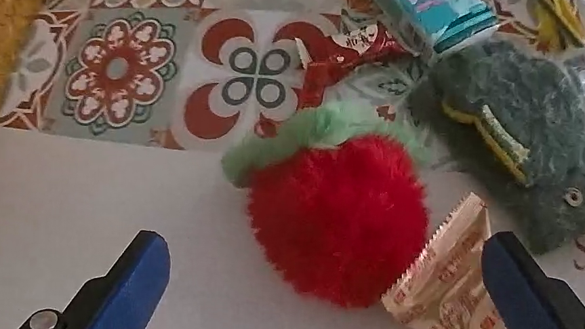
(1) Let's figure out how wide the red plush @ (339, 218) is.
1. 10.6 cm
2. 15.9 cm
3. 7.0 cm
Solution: 3.
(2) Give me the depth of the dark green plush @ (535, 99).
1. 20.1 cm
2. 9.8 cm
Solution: 1.
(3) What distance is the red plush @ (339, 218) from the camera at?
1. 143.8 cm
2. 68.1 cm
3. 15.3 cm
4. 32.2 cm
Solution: 3.
